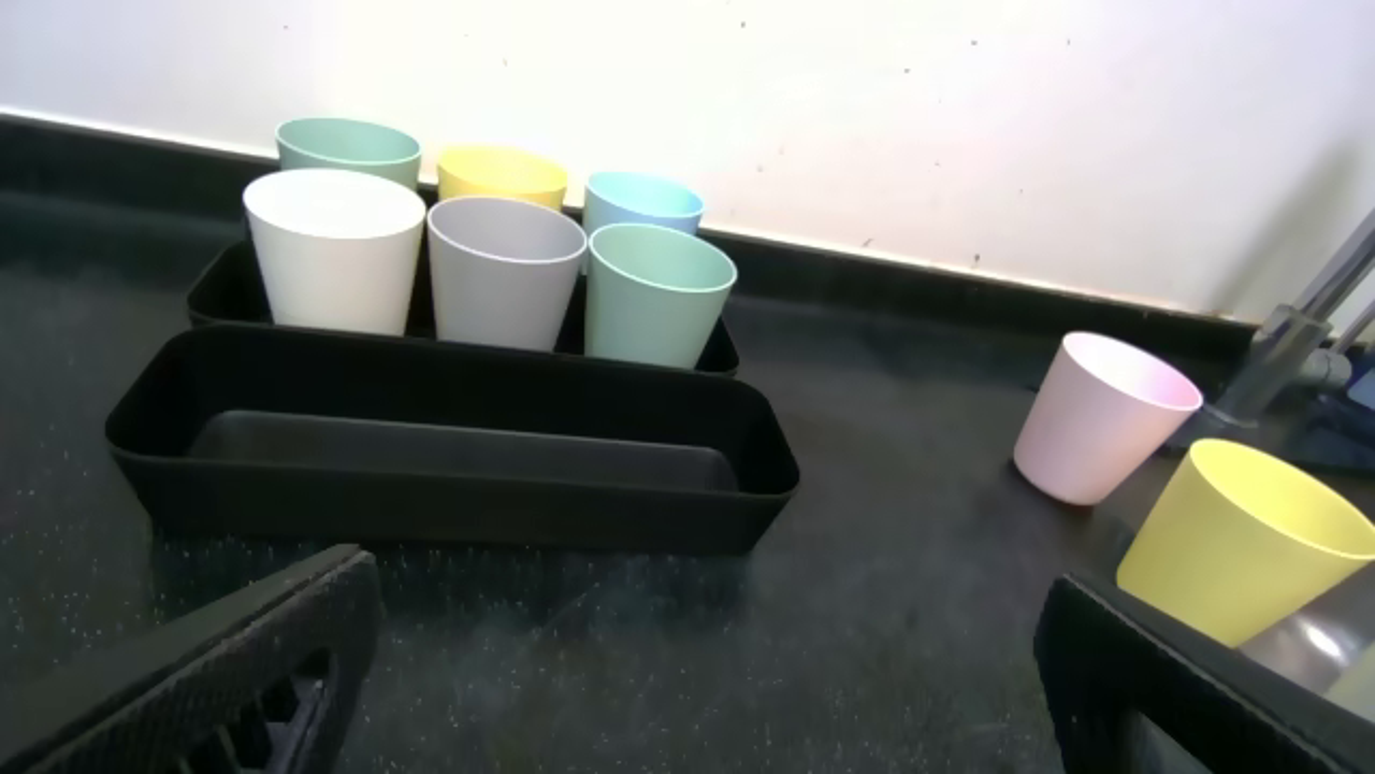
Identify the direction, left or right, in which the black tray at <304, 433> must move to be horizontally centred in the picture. right
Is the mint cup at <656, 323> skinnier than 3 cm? no
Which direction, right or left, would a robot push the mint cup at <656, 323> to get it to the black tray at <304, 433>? left
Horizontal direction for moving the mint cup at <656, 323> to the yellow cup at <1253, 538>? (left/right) right
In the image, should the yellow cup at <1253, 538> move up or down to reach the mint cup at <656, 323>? up
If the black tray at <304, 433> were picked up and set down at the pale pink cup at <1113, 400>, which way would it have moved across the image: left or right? right
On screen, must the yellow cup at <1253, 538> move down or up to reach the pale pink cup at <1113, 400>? up
